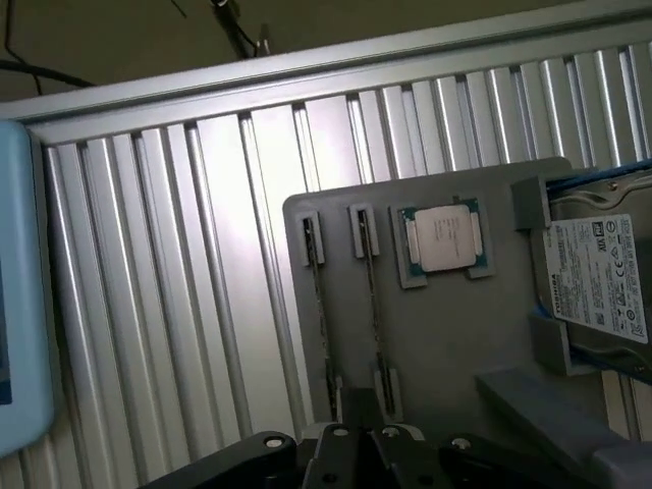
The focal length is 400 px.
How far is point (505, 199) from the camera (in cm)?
28.2
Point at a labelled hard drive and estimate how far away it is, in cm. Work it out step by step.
Location: (592, 257)
Edges: (591, 173), (591, 363)
Size in the image = 363 - 173 = 190 px
Actual size ≈ 11.0 cm
Distance = focal length × actual size / size in the image = 400 × 11.0 / 190 = 23.2 cm
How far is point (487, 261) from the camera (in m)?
0.272
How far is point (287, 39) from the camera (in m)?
1.138
